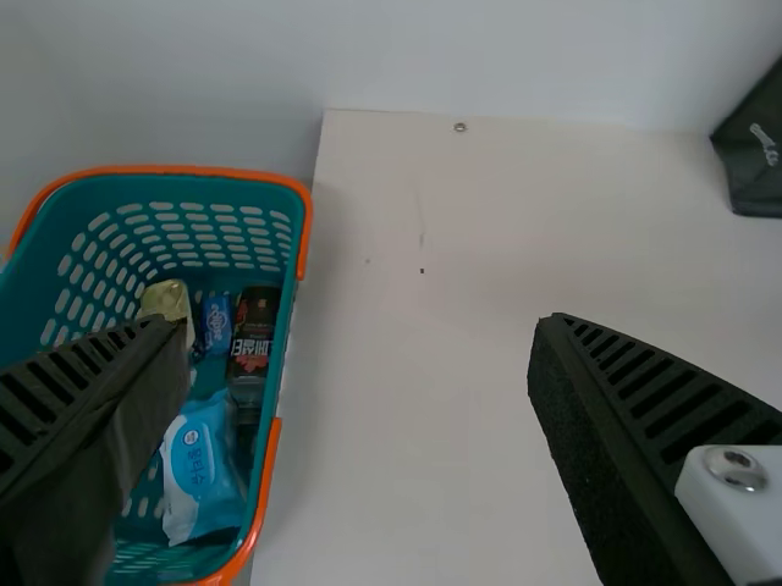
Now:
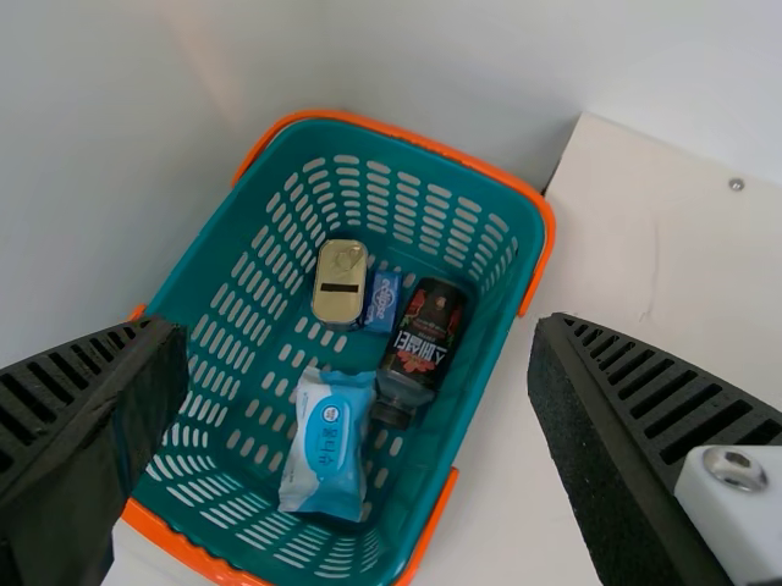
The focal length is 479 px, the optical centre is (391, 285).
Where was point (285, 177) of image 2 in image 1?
[69, 239]
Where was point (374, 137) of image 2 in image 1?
[142, 179]
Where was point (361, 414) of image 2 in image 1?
[220, 426]
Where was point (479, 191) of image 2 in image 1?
[250, 195]
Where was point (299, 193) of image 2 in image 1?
[94, 251]
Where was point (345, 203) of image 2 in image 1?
[150, 249]
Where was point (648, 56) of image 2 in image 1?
[345, 50]
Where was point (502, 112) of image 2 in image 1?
[267, 129]
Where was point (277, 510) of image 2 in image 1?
[169, 546]
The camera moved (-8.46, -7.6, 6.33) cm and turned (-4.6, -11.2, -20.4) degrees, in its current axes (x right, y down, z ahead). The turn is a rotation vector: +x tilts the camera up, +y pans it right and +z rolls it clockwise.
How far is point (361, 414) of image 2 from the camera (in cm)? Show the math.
In image 1: (220, 426)
Lens distortion: small
With the camera's turn undone = (220, 426) rotated by (4.6, 11.2, 20.4) degrees = (291, 332)
Shift in y = 332 - 414 = -82 px
Pixels from centre = 332 - 285 = 47 px
Depth = (focal length * move down - pixels from centre * move ahead) / shift = (479 * (-7.6) - 47 * 6.33) / (-82) = (-3640.4 - 297.51) / (-82) = -3937.91 / (-82) = 48.0 cm
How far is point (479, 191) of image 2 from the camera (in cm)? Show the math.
In image 1: (250, 195)
Lens distortion: small
With the camera's turn undone = (250, 195) rotated by (4.6, 11.2, 20.4) degrees = (390, 131)
Shift in x = 390 - 479 = -89 px
Pixels from centre = 390 - 391 = -1 px
Depth = (focal length * move right - pixels from centre * move ahead) / shift = (479 * (-8.46) - (-1) * 6.33) / (-89) = (-4052.34 - (-6.33)) / (-89) = -4046.01 / (-89) = 45.5 cm
